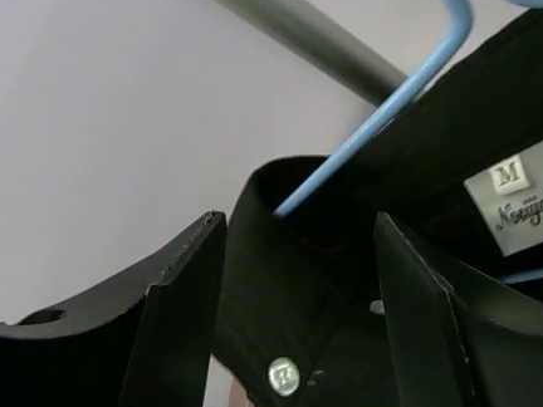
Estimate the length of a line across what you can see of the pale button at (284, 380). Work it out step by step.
Physical size ≈ 1.3 cm
Edges: (284, 357), (284, 396)
Size in the image = 396 - 357 = 39 px
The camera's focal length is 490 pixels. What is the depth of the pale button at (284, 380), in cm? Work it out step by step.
Distance = focal length * physical size / size in the image = 490 * 1.3 / 39 = 16.3 cm
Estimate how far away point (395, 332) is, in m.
0.121
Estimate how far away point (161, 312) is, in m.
0.087
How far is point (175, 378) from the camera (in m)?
0.095
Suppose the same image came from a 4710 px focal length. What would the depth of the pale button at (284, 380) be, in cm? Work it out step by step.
Distance = focal length * physical size / size in the image = 4710 * 1.3 / 39 = 157.0 cm
